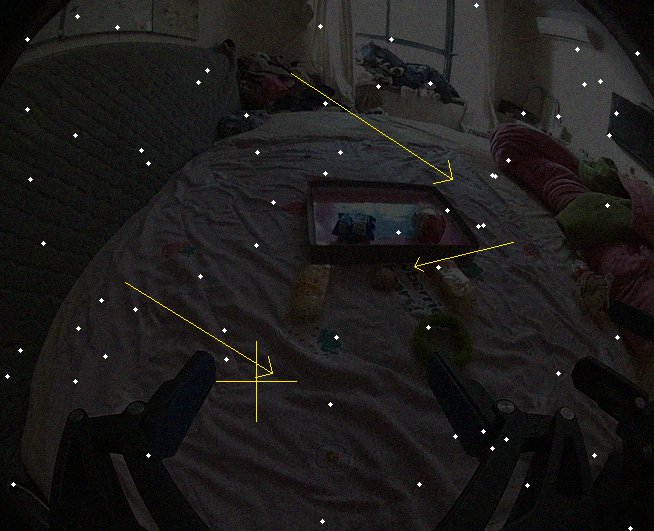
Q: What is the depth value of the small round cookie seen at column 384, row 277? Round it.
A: approx. 35 cm
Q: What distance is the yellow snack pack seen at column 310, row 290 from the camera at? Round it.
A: approx. 31 cm
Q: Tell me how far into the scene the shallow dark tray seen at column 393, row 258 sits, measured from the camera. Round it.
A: approx. 40 cm
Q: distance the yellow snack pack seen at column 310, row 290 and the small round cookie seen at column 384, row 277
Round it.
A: approx. 11 cm
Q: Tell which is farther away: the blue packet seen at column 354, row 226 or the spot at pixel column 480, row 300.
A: the blue packet seen at column 354, row 226
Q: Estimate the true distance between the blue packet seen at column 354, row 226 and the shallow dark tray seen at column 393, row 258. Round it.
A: approx. 8 cm
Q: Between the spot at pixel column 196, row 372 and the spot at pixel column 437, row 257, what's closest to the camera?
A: the spot at pixel column 196, row 372
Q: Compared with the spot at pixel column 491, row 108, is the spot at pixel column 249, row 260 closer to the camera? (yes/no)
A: yes
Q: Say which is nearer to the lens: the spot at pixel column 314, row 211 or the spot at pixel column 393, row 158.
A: the spot at pixel column 314, row 211
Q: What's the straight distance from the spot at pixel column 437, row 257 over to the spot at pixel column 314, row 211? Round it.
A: approx. 25 cm
